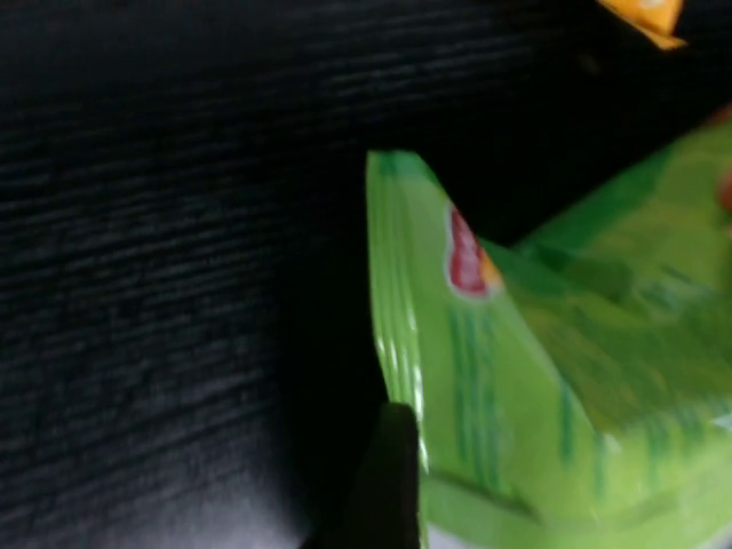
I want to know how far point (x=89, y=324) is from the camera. 7.2 inches
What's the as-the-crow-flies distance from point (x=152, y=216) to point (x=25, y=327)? 1.7 inches
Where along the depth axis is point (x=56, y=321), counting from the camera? 7.1 inches
